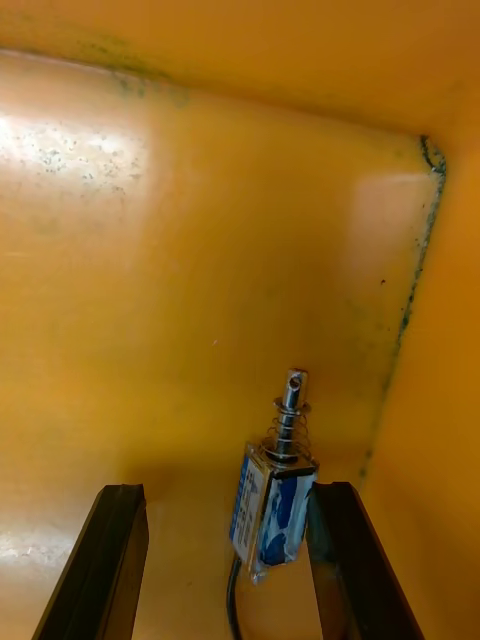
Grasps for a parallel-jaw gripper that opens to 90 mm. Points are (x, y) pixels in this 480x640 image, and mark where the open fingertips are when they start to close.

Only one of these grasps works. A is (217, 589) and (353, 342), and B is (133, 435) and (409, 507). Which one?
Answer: A

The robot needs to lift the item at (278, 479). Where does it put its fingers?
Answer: [[204, 462], [339, 476]]

